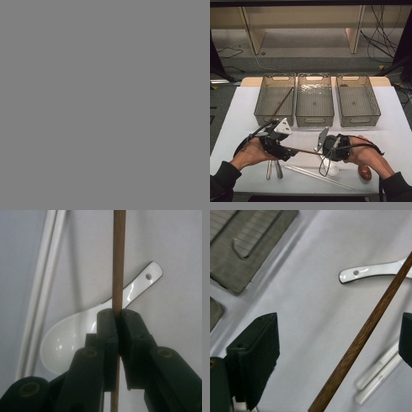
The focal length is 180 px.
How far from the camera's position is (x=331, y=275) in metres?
0.221

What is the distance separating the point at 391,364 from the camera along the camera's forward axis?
0.590 feet

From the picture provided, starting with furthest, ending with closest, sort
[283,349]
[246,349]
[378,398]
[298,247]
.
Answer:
[298,247]
[283,349]
[378,398]
[246,349]

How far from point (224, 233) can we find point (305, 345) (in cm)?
13.1

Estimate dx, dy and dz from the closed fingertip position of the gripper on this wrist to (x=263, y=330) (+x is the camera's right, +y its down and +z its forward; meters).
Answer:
(-0.039, 0.002, -0.031)

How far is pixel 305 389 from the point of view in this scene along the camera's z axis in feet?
0.601

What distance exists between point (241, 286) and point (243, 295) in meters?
0.011

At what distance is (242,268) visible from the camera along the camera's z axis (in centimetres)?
20.6

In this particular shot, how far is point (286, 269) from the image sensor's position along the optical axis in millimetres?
231

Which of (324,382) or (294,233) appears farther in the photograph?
(294,233)

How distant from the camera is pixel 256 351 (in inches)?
2.84

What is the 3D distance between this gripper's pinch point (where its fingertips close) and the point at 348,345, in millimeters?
89

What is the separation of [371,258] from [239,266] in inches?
6.07

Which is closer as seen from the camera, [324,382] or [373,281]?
[324,382]

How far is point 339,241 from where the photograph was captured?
235 mm

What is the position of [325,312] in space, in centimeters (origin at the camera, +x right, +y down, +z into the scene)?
(1.7, 0.1, 20.7)

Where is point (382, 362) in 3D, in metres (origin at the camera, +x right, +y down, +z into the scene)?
(0.073, 0.053, 0.181)

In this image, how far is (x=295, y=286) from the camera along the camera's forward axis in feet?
0.728

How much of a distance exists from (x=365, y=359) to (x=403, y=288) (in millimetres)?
94

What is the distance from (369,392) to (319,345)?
0.068m

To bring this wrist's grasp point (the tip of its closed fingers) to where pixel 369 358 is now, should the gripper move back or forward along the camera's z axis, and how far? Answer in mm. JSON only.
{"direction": "forward", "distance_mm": 74}

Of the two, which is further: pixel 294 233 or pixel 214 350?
pixel 294 233

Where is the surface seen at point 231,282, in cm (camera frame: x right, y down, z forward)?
(-8.5, -3.1, 20.2)

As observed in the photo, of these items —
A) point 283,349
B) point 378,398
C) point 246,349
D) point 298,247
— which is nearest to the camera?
point 246,349

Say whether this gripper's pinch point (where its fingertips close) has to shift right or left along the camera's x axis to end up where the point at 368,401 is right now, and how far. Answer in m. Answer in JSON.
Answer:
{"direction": "right", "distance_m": 0.038}

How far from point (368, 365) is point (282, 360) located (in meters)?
0.091

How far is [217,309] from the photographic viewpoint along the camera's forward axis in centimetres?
20.8
